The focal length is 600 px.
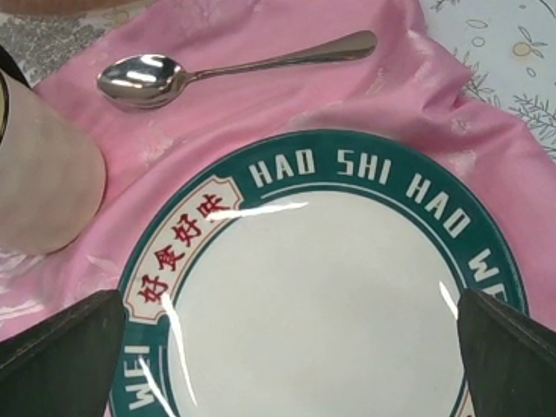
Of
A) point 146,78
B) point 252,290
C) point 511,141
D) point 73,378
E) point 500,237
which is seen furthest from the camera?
point 146,78

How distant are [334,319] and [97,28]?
0.886ft

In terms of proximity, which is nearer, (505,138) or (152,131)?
(505,138)

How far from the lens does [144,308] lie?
0.306 m

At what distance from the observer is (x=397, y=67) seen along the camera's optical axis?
293 mm

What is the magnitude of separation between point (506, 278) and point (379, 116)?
0.309 ft

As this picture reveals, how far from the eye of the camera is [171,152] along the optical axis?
0.339m

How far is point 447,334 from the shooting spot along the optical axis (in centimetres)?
25.7

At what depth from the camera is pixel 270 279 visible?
297mm

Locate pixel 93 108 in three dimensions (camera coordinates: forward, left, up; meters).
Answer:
(0.380, 0.116, 0.063)

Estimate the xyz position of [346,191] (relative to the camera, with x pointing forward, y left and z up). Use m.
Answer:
(0.295, -0.034, 0.008)

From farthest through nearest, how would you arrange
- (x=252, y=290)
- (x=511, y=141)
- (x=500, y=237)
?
(x=252, y=290) → (x=511, y=141) → (x=500, y=237)

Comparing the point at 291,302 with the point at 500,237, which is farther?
the point at 291,302

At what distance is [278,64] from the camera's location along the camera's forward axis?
13.67 inches

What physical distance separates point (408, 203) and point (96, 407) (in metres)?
0.187

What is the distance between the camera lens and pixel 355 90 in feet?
1.048

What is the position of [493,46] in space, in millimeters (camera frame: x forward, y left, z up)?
(307, -112, 84)

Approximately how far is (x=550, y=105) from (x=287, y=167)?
13.2cm

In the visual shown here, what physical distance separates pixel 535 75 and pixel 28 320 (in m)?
0.300

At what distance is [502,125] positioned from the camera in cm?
27.5

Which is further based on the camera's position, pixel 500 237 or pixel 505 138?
pixel 505 138

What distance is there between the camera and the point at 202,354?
29.5 cm

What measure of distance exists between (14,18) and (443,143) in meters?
0.345
